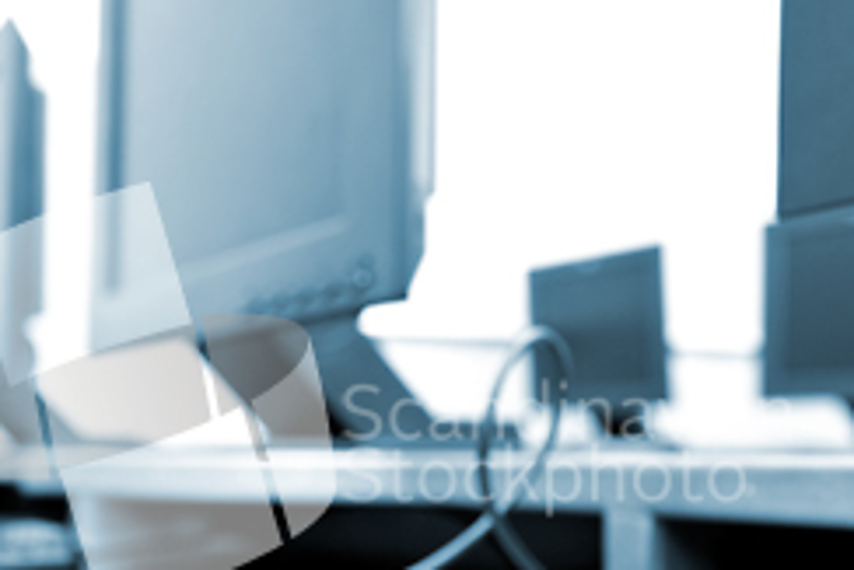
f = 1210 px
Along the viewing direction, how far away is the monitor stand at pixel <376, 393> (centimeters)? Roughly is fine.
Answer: Maybe 64 centimeters.
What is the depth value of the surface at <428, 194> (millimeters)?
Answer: Its depth is about 456 millimeters.
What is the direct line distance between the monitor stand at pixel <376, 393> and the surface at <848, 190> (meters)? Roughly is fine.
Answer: The distance is about 0.32 meters.
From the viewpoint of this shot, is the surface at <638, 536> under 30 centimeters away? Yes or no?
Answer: No
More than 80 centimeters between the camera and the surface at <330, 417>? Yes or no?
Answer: No
